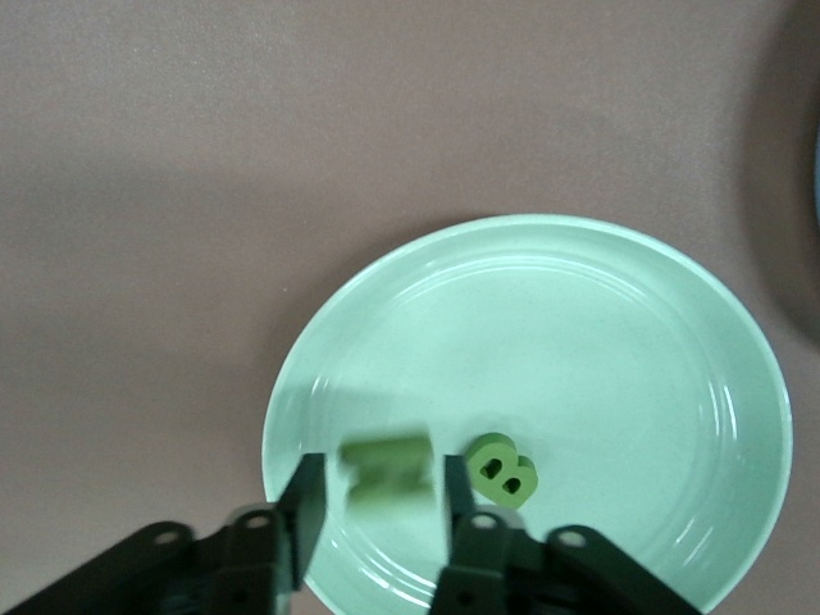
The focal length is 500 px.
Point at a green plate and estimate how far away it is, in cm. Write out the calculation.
Pixel: (570, 336)
Opposite edges: (267, 418), (788, 409)
Apparent size = √((788 − 267)² + (418 − 409)²) = 521 px
Physical size ≈ 18.8 cm
Distance = focal length × physical size / apparent size = 500 × 18.8 / 521 = 18.0 cm
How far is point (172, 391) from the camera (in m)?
0.214
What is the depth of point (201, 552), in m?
0.112
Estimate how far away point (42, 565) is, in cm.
24.1
